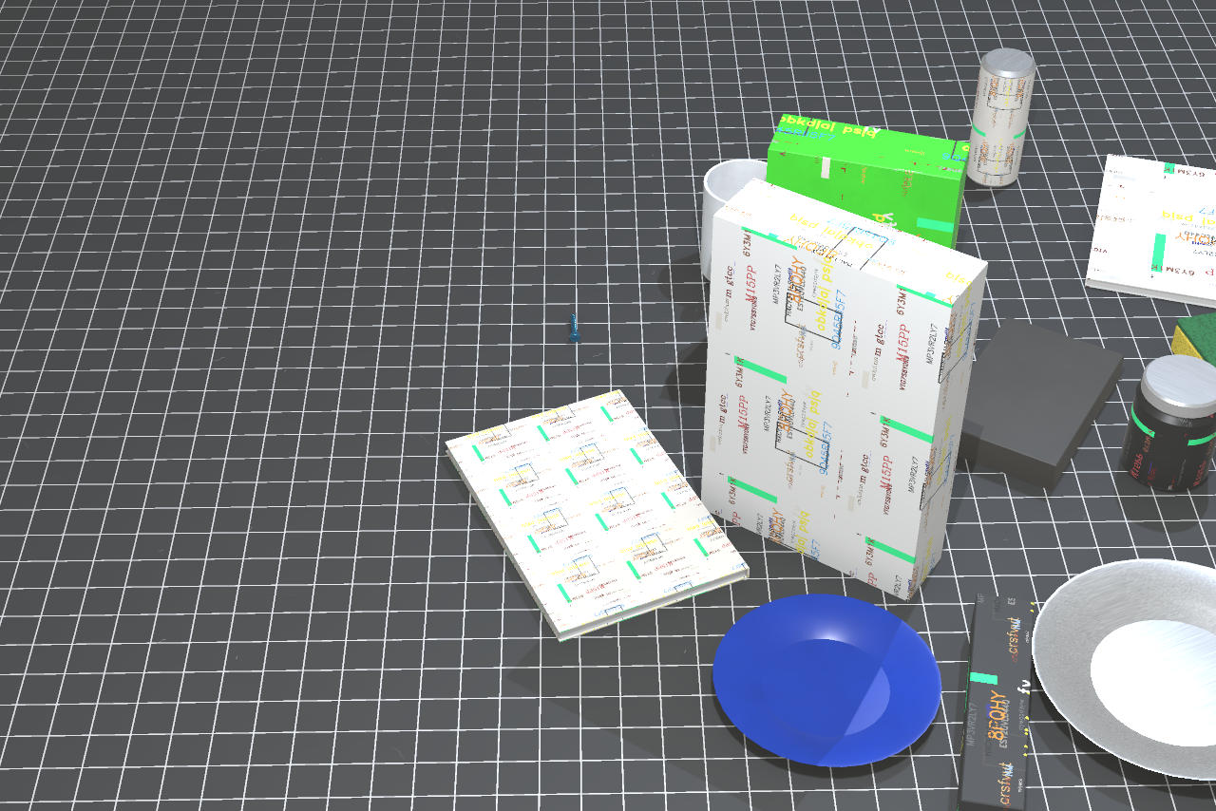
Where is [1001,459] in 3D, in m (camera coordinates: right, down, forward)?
(0.329, 0.045, 1.614)

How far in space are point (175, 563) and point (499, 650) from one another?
279mm

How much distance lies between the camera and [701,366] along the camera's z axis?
5.674 feet

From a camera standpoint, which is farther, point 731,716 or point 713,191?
point 713,191

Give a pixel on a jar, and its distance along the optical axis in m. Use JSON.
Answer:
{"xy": [1172, 424], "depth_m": 1.555}

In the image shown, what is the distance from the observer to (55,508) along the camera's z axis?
5.215 ft

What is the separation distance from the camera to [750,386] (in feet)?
4.840

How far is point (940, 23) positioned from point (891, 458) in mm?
911

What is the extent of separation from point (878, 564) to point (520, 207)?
601mm

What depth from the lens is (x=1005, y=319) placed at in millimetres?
1734

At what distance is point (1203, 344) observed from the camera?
169.7 centimetres

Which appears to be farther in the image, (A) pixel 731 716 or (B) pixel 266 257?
(B) pixel 266 257

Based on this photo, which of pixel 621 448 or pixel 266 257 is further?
pixel 266 257

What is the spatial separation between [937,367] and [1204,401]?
0.312 meters

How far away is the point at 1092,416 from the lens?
5.446 feet

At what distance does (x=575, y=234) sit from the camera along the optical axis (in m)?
1.882

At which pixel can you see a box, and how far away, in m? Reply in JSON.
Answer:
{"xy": [836, 383], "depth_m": 1.421}

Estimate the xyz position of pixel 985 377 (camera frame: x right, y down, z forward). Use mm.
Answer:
(327, -24, 1672)

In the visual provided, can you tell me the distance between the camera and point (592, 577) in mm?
1514
